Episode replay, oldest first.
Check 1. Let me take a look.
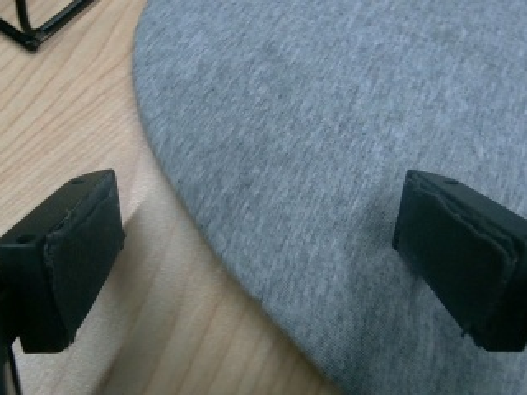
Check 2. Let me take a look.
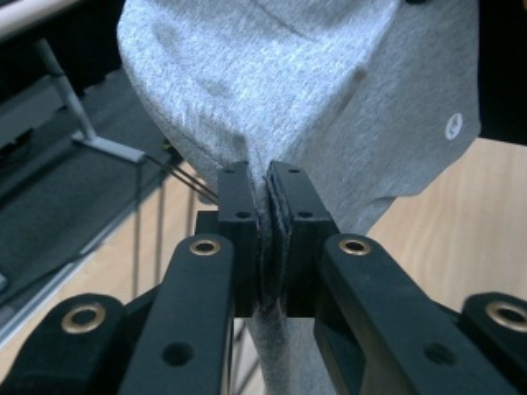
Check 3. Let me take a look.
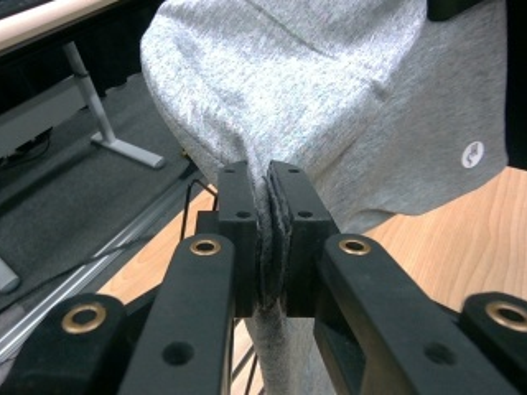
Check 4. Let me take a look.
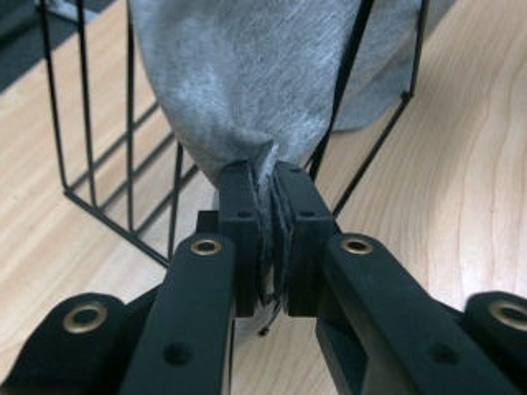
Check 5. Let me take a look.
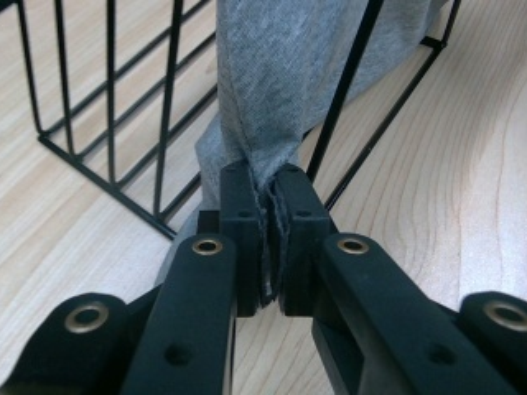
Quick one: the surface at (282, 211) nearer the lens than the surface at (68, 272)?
yes

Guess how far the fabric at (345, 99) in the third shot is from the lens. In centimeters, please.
~14.6 cm

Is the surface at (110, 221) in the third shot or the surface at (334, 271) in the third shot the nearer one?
the surface at (334, 271) in the third shot

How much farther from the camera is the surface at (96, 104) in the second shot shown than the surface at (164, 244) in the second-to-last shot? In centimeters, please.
194.4 cm

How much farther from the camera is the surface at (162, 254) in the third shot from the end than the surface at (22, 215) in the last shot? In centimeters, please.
27.7 cm

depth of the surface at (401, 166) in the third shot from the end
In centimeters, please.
~20.0 cm

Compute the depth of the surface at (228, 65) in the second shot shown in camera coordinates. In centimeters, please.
~14.9 cm

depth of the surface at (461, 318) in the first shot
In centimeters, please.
~7.4 cm

